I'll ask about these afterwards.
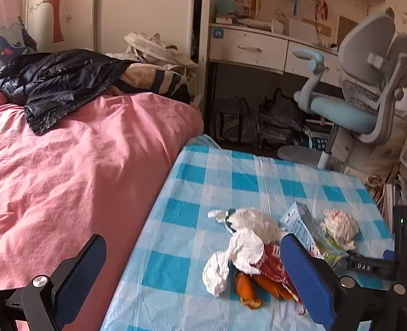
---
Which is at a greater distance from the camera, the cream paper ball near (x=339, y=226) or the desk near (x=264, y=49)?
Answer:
desk
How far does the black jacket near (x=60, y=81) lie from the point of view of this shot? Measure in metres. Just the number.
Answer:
0.577
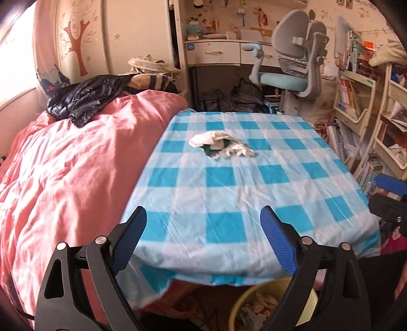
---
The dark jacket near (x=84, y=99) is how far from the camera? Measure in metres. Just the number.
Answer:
0.593
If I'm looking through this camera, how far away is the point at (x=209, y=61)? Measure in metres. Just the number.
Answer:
1.009
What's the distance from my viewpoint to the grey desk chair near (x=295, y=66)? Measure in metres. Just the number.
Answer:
0.614
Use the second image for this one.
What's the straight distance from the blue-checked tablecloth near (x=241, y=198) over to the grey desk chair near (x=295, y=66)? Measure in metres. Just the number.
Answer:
0.821
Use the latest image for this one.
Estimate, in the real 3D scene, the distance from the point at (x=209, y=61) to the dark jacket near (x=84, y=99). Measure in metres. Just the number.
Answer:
0.914
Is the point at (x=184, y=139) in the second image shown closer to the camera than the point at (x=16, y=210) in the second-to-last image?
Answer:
No.
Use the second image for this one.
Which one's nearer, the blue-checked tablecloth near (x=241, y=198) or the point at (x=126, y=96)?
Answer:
blue-checked tablecloth near (x=241, y=198)
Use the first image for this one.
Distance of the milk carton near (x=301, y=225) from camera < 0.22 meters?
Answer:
No.
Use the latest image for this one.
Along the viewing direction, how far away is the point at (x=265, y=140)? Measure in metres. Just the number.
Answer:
0.395
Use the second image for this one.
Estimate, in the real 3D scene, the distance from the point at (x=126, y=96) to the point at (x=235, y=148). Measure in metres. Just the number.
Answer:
0.587
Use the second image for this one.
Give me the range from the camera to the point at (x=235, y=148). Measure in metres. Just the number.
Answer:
0.344
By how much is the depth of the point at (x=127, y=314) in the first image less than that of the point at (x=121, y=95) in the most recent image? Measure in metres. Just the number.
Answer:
0.410
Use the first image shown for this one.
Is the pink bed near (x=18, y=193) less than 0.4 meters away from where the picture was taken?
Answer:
Yes.
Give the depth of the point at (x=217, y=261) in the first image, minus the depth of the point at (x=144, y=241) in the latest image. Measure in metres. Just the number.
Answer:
0.071
